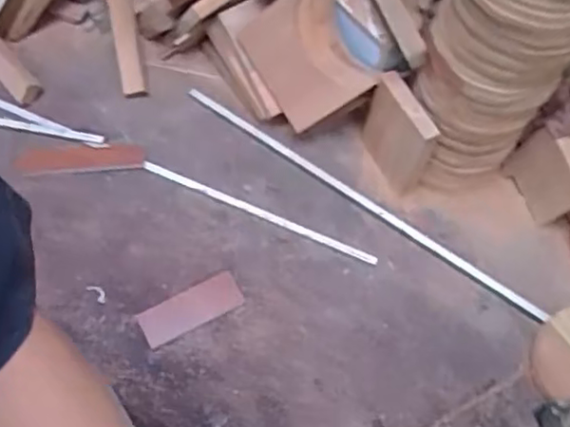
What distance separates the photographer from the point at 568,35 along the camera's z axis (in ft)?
3.509

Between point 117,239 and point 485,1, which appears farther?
point 117,239

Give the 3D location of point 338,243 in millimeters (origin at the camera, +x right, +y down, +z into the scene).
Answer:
(117, 66, 1438)

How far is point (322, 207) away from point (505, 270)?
17.17 inches

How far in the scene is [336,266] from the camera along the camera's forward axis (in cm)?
141.0

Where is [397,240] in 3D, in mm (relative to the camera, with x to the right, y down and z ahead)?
(248, 61, 1453)

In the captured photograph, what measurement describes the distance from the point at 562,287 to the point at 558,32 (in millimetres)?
604

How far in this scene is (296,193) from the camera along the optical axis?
148.5cm

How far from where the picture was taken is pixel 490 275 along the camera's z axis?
146.2 centimetres

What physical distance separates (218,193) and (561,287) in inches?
30.61

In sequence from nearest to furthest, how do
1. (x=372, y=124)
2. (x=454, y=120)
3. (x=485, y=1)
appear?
(x=485, y=1), (x=454, y=120), (x=372, y=124)

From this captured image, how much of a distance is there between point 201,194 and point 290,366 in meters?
0.437

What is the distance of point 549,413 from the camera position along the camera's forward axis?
123.5cm

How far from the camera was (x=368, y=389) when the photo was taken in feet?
4.290

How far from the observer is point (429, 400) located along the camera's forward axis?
1.292 meters

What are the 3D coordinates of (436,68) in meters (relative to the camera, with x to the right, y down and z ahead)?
(0.277, -0.264, 1.224)

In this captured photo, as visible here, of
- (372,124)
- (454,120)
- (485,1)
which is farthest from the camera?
(372,124)

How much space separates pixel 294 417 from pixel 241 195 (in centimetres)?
50.0

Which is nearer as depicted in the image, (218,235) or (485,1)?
(485,1)

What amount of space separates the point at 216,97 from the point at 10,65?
1.707 ft

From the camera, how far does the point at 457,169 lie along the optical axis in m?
1.404

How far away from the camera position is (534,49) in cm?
110.3
